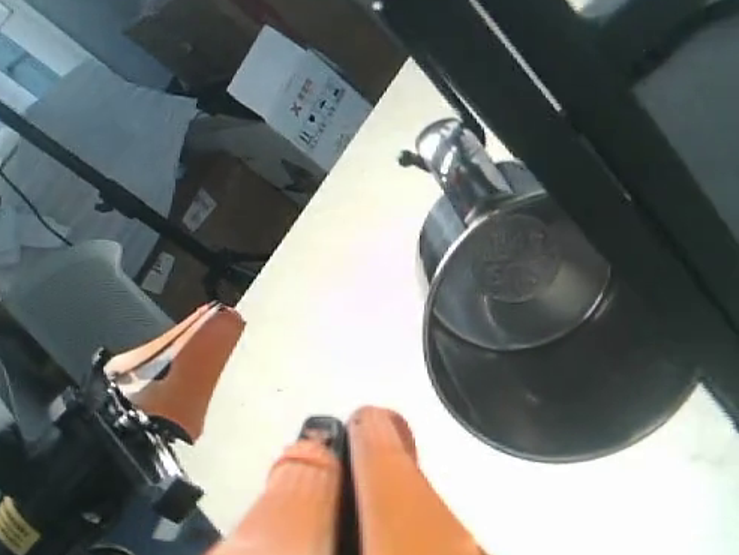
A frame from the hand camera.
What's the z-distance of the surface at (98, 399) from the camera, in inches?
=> 16.9 inches
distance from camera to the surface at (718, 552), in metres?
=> 0.409 metres
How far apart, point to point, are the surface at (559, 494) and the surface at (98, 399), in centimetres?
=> 30.2 centimetres
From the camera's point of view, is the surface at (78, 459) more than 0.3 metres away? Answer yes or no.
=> yes
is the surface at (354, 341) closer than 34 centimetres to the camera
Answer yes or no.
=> no
